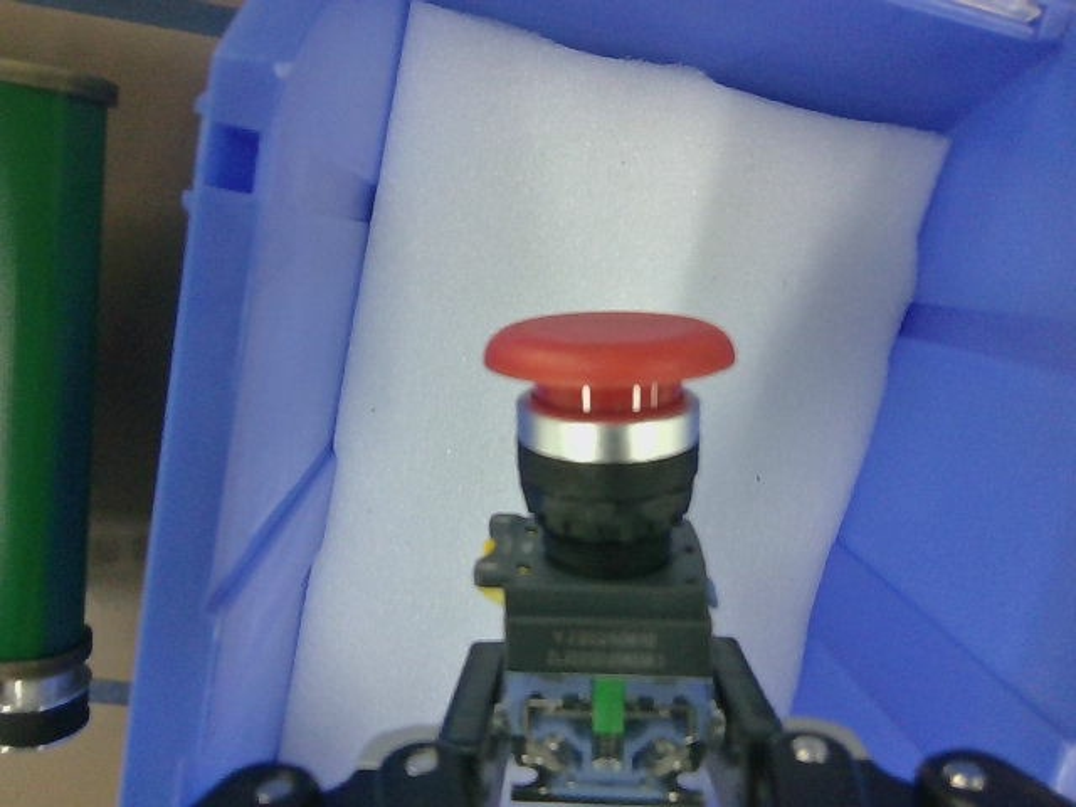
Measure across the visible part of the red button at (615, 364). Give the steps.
Physical span ≈ 4.0 cm
Edges: (486, 361), (726, 367)
Span in pixels = √((726 − 486)² + (367 − 361)²) = 240 px
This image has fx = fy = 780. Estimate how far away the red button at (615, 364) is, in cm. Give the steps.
Distance = focal length × physical span / span in pixels = 780 × 4.0 / 240 = 13.0 cm
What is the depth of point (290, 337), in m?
0.17
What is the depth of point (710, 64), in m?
0.24
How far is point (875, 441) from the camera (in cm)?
26.9
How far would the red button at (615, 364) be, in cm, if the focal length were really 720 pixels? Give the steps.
Distance = focal length × physical span / span in pixels = 720 × 4.0 / 240 = 12.0 cm
